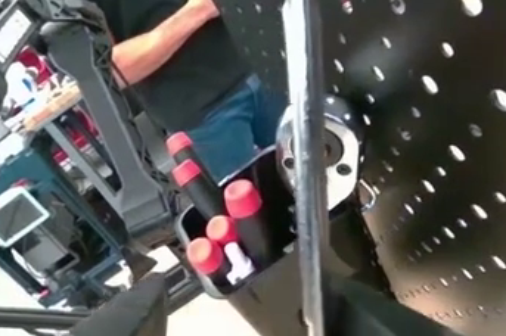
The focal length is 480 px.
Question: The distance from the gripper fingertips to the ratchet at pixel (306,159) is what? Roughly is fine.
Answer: 0.03m.

